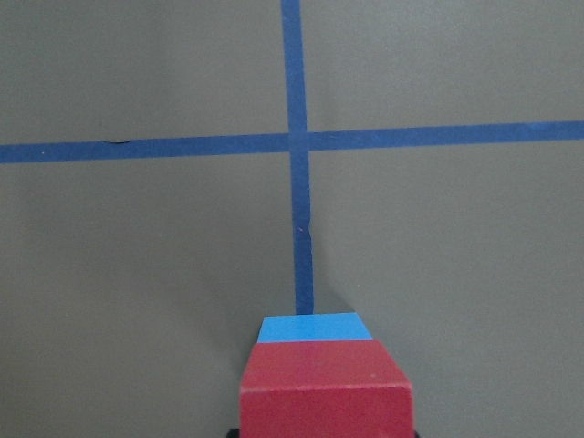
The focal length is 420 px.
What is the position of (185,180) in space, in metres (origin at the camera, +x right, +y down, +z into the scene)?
(-0.057, -0.022, 0.228)

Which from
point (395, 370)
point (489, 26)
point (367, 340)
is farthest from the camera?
point (489, 26)

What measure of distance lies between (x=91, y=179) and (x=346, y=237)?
0.462 ft

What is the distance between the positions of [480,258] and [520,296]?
1.18 inches

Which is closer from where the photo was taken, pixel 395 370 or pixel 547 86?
pixel 395 370

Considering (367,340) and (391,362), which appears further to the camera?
(367,340)

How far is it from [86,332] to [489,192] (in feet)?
0.757

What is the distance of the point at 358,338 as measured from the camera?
172 millimetres

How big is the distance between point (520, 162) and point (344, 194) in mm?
96

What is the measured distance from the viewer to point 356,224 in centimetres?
22.8

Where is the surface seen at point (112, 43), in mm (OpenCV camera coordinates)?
(-96, -95, 227)

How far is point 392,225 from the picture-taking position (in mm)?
228

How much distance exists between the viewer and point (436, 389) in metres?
0.230

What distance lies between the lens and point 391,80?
0.743 feet

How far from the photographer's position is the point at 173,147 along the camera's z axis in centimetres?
22.8

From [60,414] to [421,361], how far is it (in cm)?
19.9

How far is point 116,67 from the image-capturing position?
0.227 m

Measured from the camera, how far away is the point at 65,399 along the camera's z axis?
231 millimetres

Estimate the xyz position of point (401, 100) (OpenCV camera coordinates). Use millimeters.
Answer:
(59, -64, 227)

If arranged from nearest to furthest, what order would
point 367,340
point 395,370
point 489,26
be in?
1. point 395,370
2. point 367,340
3. point 489,26

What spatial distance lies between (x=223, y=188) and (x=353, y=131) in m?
0.076

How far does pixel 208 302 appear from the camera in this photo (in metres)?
0.230

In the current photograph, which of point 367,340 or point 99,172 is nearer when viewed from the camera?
point 367,340
